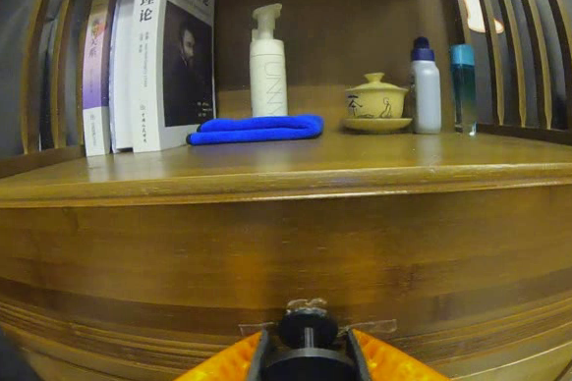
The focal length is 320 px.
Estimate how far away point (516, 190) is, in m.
0.121
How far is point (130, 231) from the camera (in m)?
0.125
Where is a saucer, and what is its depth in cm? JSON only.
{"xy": [378, 127], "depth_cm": 34.5}
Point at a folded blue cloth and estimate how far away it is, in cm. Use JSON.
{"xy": [256, 129], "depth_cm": 31.3}
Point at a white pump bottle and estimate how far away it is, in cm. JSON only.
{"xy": [268, 64], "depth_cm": 34.1}
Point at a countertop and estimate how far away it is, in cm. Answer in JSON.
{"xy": [307, 173], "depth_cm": 13.0}
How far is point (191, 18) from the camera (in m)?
0.324
